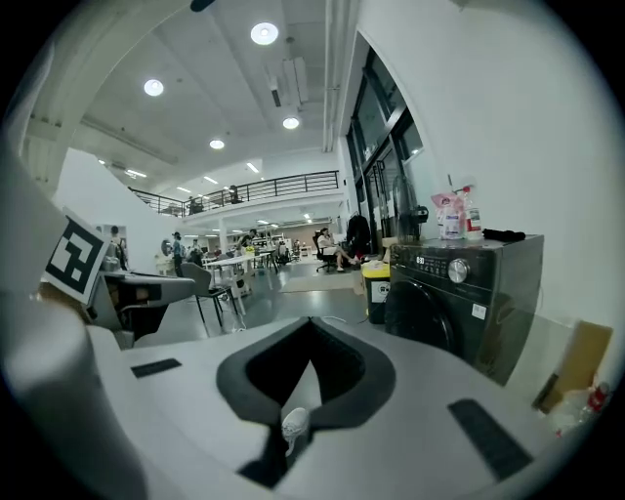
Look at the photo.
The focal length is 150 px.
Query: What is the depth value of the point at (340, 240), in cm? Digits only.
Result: 459
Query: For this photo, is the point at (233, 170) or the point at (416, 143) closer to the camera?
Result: point at (416, 143)
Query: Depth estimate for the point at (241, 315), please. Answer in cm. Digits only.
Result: 175
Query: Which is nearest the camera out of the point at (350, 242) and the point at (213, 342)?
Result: point at (213, 342)
